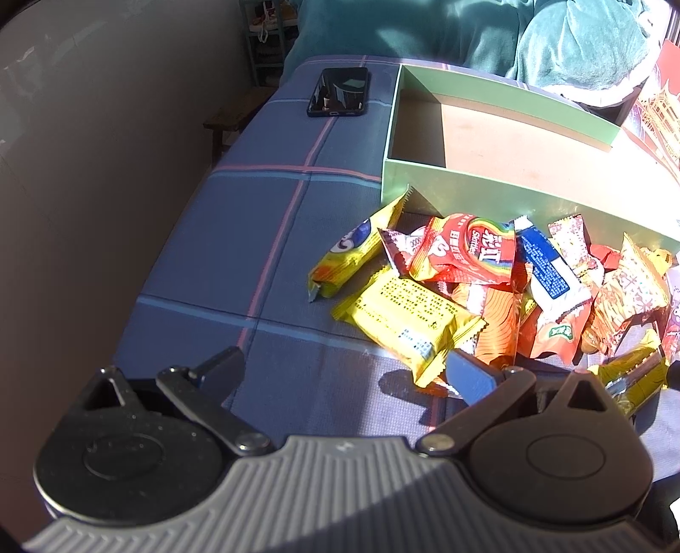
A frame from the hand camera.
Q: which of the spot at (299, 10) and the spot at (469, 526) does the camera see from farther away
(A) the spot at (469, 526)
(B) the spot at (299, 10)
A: B
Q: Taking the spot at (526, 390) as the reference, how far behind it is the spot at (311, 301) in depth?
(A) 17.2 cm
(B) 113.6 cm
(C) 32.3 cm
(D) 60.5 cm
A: A
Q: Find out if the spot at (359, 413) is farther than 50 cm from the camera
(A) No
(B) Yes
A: A
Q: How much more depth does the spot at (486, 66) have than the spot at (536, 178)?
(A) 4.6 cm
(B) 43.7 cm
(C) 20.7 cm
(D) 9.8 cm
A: C
